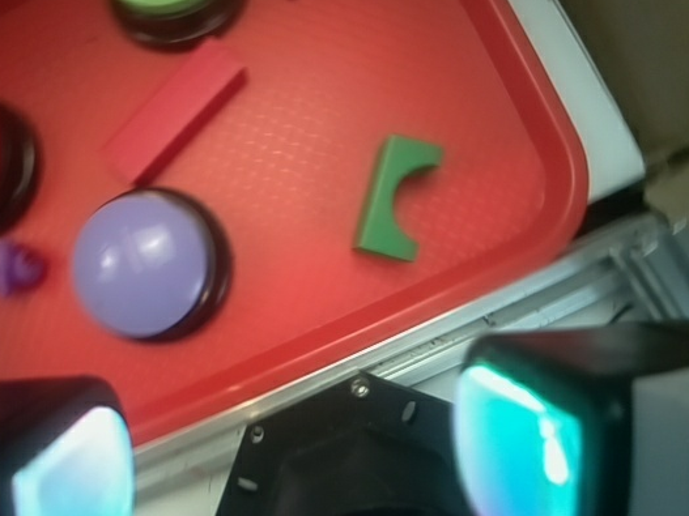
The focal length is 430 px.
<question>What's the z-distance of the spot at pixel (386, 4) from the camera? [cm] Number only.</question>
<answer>25.9</answer>
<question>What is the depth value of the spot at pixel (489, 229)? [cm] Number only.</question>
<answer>25.8</answer>
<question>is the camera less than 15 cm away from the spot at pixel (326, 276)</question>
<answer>no</answer>
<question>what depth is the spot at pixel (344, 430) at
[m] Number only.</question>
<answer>0.226</answer>
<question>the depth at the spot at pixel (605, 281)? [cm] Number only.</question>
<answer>25.2</answer>
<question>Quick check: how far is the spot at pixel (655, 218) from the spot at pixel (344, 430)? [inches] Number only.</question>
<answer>8.2</answer>
